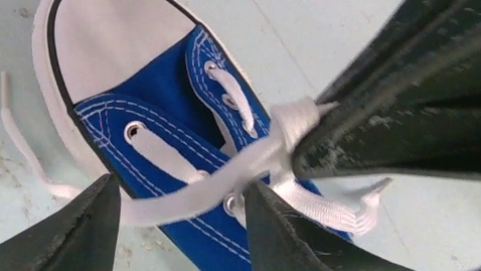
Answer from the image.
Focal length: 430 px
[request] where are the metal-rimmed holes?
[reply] in the blue flaps
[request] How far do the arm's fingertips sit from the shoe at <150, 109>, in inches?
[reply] The gap is 1.7 inches.
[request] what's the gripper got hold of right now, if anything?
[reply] it's holding a white lace.
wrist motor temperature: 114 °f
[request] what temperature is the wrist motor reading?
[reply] the wrist motor is reading 114 °f.
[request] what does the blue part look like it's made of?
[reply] fabric, maybe canvas
